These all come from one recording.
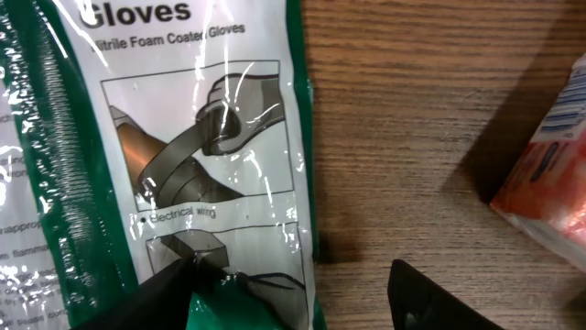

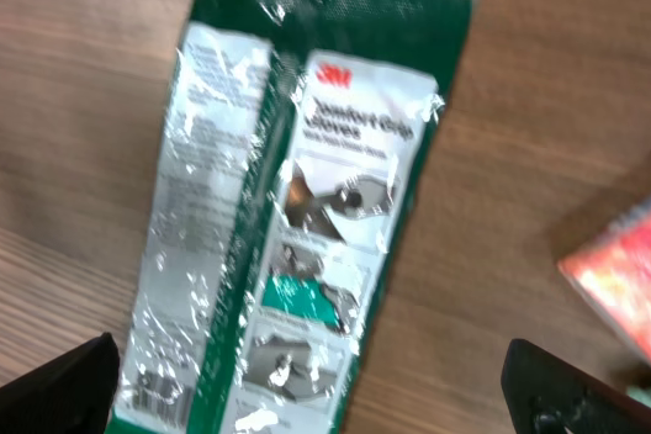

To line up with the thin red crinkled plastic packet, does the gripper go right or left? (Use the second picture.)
Right.
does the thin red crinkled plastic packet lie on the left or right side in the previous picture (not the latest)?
Right.
